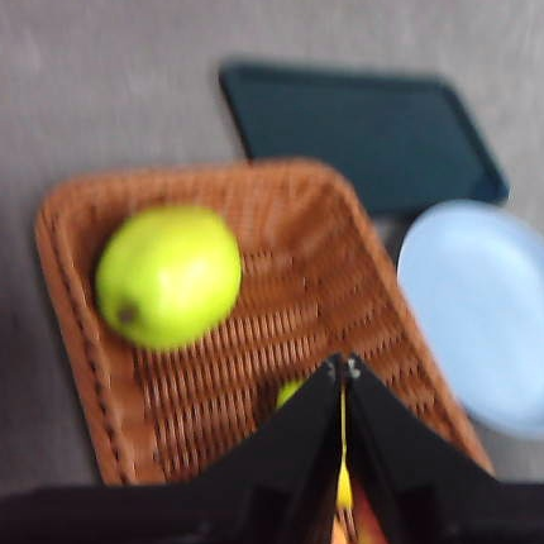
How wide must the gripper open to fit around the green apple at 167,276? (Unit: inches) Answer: Just about 2.9 in.
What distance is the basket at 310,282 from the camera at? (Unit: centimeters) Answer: About 40.5 cm from the camera.
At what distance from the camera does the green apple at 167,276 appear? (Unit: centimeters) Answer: Maybe 28.5 cm.
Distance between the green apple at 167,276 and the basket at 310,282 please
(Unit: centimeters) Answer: Just about 13.7 cm.
